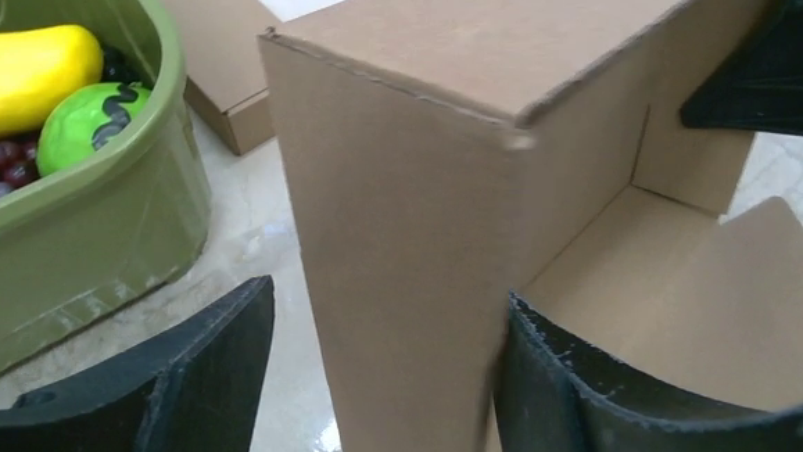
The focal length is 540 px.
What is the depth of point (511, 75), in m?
0.089
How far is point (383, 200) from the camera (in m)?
0.110
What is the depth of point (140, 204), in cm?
28.1
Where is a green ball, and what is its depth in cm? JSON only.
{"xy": [97, 110], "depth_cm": 28.5}
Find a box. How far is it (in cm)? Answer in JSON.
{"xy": [218, 15], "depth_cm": 44.4}
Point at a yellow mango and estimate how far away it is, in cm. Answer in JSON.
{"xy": [14, 78], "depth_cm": 31.7}
